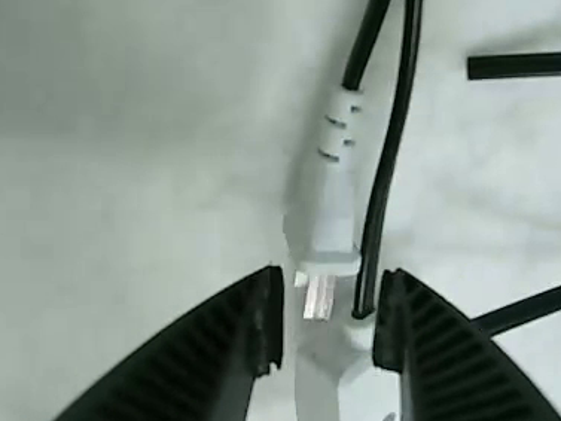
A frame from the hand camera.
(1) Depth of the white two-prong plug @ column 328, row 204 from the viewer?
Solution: 151 mm
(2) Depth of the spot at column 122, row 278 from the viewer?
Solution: 179 mm
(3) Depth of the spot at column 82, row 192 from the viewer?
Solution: 165 mm
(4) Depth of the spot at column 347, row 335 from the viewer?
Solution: 169 mm
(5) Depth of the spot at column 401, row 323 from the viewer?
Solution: 115 mm
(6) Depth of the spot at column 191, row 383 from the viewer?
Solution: 103 mm
